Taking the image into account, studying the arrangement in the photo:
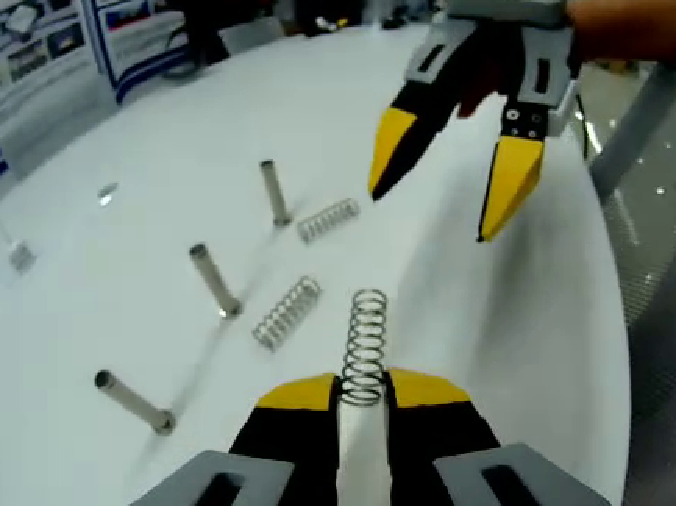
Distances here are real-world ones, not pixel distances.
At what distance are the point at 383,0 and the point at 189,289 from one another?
2342mm

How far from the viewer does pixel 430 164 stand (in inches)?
12.63

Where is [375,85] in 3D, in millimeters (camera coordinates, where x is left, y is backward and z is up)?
(-67, -550, 307)

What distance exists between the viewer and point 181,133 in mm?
510

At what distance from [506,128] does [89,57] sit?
2348 millimetres

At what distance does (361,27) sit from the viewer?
1394 millimetres

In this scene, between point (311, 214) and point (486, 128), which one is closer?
point (311, 214)

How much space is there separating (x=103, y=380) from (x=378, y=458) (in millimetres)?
137

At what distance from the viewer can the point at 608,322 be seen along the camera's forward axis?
0.16 m

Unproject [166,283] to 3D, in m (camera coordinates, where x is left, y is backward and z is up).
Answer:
(0.141, -0.247, -0.028)

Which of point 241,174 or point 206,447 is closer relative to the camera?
point 206,447

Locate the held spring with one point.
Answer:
(366,341)

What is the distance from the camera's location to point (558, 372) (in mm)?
150

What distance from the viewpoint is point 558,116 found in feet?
0.39

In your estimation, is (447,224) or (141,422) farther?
(447,224)

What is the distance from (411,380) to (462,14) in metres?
0.20

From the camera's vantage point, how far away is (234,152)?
1.343ft

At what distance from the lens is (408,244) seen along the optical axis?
0.24 metres
